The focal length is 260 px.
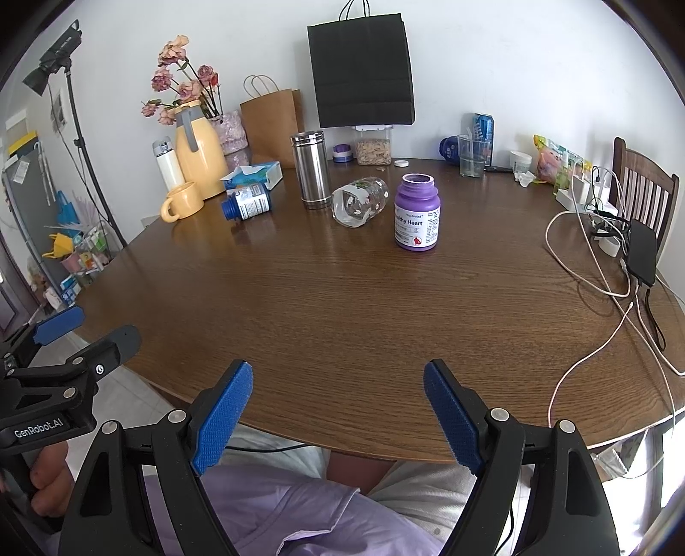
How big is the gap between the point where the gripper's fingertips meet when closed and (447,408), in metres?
0.06

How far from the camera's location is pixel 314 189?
47.0 cm

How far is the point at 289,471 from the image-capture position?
234 mm

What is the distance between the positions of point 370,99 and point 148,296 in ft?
2.15

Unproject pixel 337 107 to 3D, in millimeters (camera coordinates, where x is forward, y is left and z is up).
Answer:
(567, 4, 473)

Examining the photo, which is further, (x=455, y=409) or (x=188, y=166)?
(x=188, y=166)

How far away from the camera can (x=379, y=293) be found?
0.30 metres

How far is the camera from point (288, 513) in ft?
0.55

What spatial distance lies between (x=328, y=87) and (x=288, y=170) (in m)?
0.30

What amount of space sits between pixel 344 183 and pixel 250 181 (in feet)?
0.78

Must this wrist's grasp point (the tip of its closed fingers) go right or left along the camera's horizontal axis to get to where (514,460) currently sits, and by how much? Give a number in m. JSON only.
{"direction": "right", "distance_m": 0.045}

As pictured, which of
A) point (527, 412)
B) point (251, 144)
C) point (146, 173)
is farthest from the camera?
point (146, 173)

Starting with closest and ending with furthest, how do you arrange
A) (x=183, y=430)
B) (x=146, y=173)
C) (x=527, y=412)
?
(x=183, y=430) → (x=527, y=412) → (x=146, y=173)

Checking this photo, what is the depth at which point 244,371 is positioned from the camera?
10.1 centimetres

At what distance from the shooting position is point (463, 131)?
616 millimetres

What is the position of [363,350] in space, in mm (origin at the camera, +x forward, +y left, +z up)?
(249, -24, -59)

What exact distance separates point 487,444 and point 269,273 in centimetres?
34.0

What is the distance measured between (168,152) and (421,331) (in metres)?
0.76

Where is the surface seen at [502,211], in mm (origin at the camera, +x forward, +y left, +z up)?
(427, -320, 152)

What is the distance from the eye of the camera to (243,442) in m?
0.30

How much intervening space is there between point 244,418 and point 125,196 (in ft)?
5.32

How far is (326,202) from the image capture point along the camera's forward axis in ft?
1.61

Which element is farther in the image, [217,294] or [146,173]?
[146,173]

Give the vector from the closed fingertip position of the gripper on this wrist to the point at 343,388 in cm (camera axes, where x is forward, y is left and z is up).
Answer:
(9.2, -0.3, -5.2)

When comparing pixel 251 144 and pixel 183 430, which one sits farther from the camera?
pixel 251 144

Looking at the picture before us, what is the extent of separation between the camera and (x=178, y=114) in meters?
0.51

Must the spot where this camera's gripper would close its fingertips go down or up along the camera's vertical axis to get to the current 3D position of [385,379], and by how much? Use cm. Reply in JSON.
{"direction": "down", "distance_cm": 4.4}
